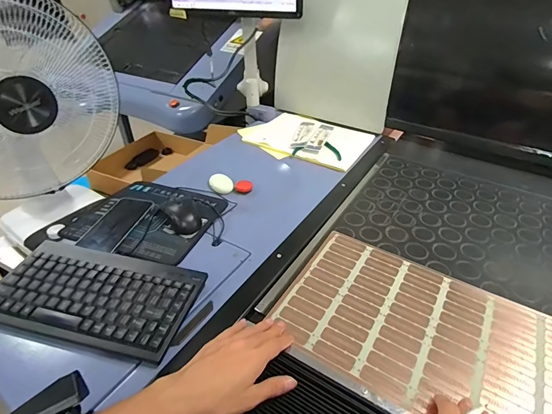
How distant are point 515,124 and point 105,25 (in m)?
2.532

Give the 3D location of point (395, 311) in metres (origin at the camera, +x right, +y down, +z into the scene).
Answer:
(0.182, 0.160, 0.520)

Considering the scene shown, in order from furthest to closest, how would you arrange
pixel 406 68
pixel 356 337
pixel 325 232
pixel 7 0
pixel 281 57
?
pixel 281 57 > pixel 406 68 > pixel 7 0 > pixel 325 232 > pixel 356 337

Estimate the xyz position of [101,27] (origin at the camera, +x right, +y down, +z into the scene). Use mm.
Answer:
(-1162, -1202, 2379)

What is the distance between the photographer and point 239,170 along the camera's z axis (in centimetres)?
88.5

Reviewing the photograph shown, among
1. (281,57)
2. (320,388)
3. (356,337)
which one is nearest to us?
(320,388)

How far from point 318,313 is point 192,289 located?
0.627ft

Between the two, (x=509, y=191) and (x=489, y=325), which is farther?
(x=509, y=191)

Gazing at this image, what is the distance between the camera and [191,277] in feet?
1.785

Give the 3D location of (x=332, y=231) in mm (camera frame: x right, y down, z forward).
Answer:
(112, 48, 672)

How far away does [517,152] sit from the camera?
2.920 feet

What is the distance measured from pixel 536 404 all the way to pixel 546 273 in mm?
268

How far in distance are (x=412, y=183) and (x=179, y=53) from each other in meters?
1.767

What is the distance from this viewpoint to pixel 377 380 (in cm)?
43.7

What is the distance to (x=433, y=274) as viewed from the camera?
1.910 feet

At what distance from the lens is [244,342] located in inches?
16.68

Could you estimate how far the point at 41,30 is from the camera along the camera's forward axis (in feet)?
2.877

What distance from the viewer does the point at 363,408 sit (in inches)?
15.92

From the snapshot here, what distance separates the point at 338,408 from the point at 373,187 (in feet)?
1.678

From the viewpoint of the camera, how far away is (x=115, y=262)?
0.566 m

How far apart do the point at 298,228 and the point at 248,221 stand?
0.104m

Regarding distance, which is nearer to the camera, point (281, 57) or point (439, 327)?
point (439, 327)

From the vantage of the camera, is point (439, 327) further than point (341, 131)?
No
